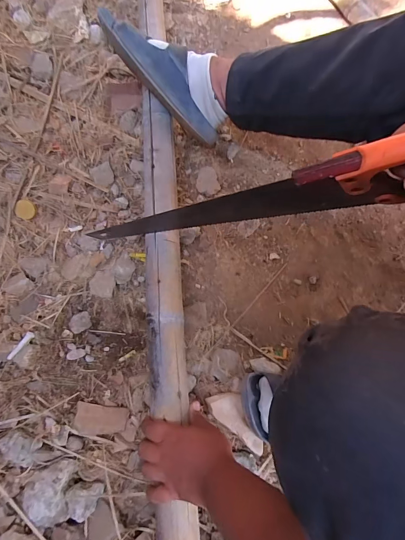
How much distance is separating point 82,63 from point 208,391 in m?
0.783

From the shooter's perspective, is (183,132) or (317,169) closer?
(317,169)

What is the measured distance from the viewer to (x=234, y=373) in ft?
1.859

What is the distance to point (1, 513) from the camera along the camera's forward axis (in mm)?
500

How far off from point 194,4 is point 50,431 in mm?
1049

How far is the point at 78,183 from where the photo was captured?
67.2 centimetres

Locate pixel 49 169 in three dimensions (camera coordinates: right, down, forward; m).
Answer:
(-0.335, -0.220, 0.684)

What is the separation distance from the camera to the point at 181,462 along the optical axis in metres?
0.397

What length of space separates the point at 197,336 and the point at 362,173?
389 millimetres

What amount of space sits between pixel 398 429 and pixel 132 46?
0.608 m

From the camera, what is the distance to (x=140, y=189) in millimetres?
680

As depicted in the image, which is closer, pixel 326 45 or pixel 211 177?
pixel 326 45

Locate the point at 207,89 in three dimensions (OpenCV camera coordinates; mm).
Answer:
(9, -310, 535)

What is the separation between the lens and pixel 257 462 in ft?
1.724

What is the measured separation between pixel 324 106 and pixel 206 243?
32.4 cm

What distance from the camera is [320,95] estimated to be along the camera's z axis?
42.9 centimetres

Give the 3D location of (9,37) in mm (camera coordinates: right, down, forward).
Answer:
(-469, -568, 762)

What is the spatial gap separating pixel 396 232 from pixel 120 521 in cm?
73.1

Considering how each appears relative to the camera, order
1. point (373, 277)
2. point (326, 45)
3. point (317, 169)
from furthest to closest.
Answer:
point (373, 277) > point (326, 45) > point (317, 169)

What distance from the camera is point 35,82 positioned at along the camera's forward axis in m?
0.741

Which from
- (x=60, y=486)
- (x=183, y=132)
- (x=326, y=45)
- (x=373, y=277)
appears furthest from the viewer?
(x=183, y=132)

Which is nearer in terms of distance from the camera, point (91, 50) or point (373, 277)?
point (373, 277)

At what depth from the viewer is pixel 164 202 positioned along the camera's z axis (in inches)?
21.28
